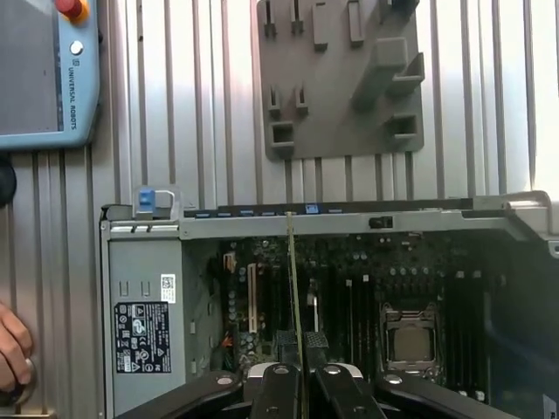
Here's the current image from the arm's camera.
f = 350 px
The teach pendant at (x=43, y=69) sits 450mm from the camera.
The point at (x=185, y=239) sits 300mm from the camera.
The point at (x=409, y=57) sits 448mm from the camera.
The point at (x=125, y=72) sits 478mm from the camera.
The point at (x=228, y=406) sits 101mm from the camera.
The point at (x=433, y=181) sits 451mm from the camera.
